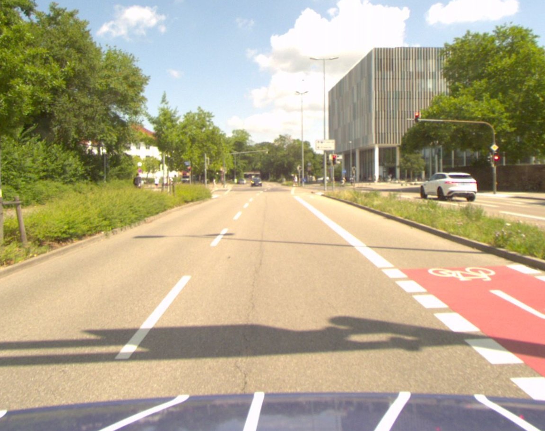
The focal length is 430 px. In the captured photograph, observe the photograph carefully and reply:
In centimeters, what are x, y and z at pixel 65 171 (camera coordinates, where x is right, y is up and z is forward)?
(-1162, 251, 2348)

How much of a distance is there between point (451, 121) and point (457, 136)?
539 centimetres

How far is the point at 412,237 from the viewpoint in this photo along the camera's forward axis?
10.8 metres

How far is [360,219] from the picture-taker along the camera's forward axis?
15105mm

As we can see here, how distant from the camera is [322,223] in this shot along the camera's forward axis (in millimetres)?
14493

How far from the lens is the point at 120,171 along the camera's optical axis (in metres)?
34.2

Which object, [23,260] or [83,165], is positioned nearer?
[23,260]

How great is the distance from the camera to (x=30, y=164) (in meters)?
19.7

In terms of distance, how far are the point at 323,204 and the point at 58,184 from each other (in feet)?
45.9

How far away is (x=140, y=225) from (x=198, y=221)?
2514 mm

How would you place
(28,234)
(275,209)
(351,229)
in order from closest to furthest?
1. (28,234)
2. (351,229)
3. (275,209)

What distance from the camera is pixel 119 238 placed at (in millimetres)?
11985

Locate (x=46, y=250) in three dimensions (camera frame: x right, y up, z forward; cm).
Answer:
(-492, -73, 925)

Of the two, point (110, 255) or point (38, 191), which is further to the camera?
point (38, 191)

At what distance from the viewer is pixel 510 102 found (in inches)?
1443

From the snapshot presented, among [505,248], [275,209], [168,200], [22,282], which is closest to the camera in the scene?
[22,282]

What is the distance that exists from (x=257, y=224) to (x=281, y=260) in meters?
6.26

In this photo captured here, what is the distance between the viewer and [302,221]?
49.5ft

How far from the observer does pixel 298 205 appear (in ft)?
74.8

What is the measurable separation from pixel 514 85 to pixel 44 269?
42202 mm

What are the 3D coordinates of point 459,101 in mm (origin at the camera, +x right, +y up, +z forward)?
(16373, 10026, 37733)

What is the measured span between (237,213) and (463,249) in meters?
11.6

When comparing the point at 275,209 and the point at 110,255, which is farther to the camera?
the point at 275,209
